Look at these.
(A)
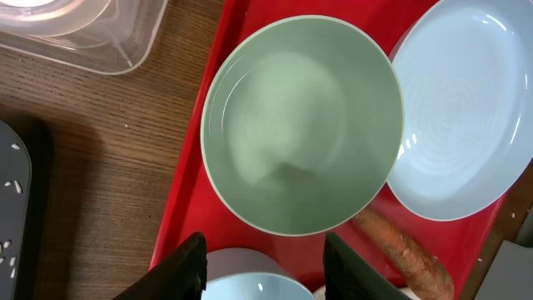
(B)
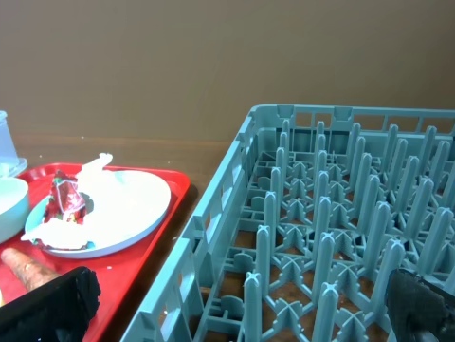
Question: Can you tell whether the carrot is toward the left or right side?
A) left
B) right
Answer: A

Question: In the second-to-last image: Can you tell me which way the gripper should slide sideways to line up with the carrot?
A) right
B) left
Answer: A

